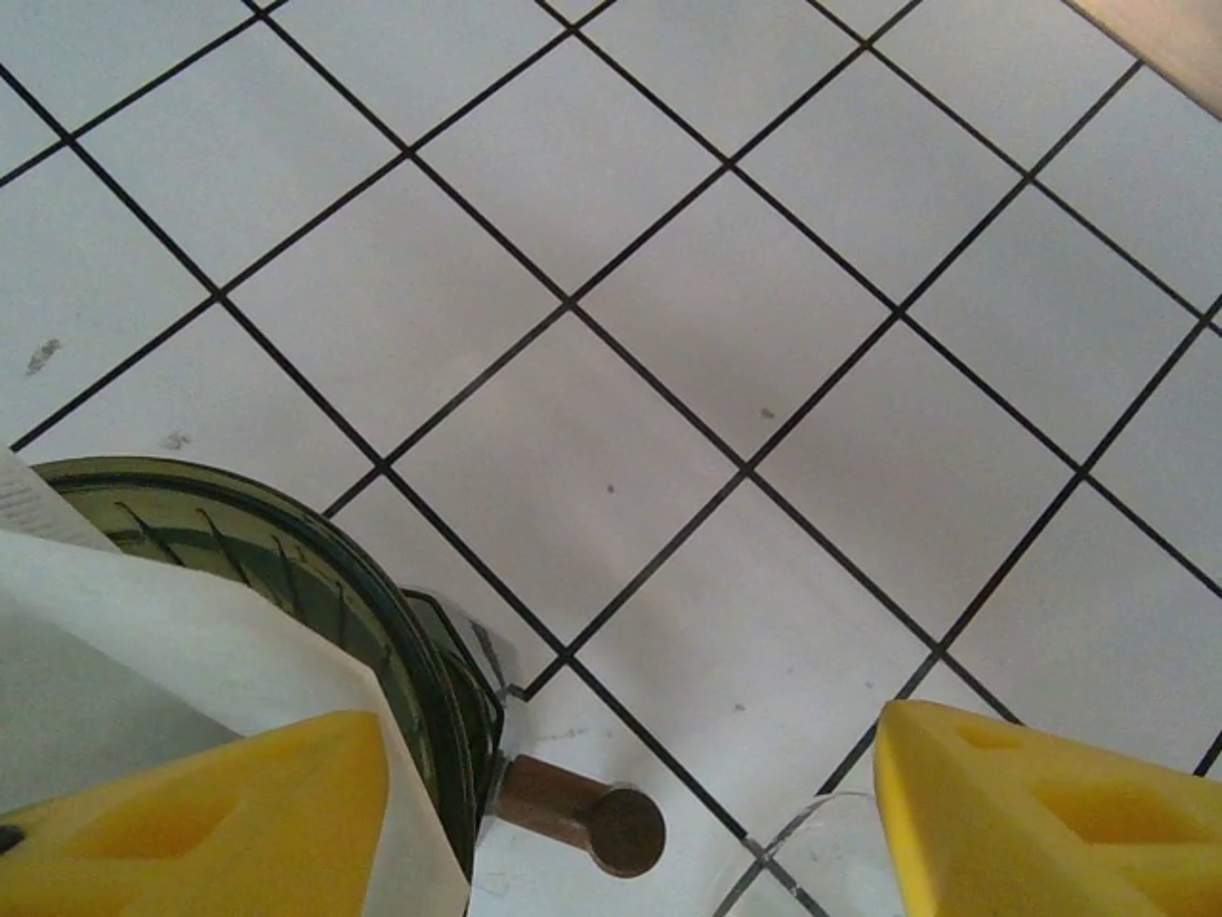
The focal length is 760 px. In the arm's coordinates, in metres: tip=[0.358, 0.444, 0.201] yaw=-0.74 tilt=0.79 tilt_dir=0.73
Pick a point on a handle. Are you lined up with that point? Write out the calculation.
Handle: pixel (545, 793)
Going straight down, the gripper lands at: (577, 729)
Error right in the image ≈ -0.011 m
Error up in the image ≈ -0.014 m
Image right, in the arm's axes = (cos(yaw), sin(yaw)) = (cos(-0.74), sin(-0.74)) = (0.738, -0.674)
Image up, in the arm's axes = (-sin(yaw), cos(yaw)) = (0.674, 0.738)
Move = error right × image right + error up × image up = -0.011 × (0.738, -0.674) + (-0.014) × (0.674, 0.738) = (-0.018, -0.003) m
Goal = tip + move = (0.358, 0.444) + (-0.018, -0.003) = (0.340, 0.441) m
Length of the move = √((-0.018)² + (-0.003)²) = 0.018 m
Lined up (within 0.02 m)? 0.018 < 0.02, so yes
